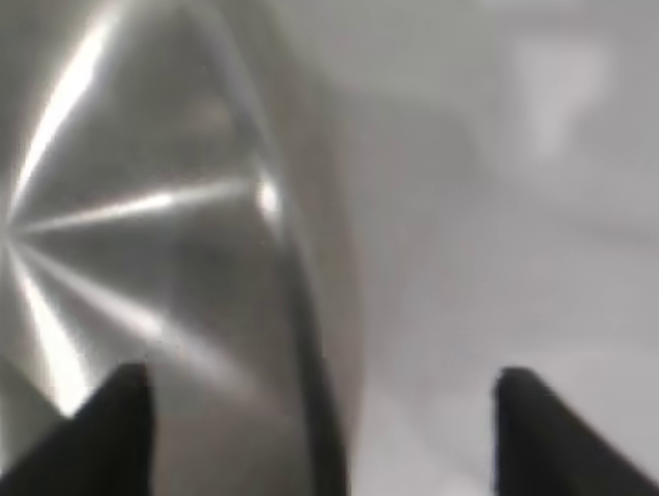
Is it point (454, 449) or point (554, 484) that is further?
point (454, 449)

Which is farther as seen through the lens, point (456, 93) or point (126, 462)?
point (456, 93)

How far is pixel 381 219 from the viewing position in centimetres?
18.2

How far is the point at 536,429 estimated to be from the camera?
104 millimetres

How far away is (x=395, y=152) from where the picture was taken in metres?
0.179

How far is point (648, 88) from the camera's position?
163 millimetres

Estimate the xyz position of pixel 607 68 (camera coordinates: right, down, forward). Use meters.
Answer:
(0.049, -0.032, 0.164)

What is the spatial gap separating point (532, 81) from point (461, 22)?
17mm

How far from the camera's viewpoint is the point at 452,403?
182 millimetres

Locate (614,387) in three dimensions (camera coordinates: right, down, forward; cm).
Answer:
(5.1, 2.5, 17.2)

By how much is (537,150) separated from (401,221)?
0.029 meters

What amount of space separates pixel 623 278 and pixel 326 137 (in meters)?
0.062

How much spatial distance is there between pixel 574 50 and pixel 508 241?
0.037m

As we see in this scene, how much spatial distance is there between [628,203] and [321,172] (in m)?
0.059

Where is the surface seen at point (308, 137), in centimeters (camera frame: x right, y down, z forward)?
(-0.4, -2.2, 18.6)

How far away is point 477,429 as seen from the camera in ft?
0.594

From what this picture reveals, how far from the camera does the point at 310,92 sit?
0.185m

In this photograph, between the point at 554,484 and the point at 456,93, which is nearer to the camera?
the point at 554,484

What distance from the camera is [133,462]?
110 mm

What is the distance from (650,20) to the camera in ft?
0.529

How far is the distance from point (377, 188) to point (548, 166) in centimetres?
3.3
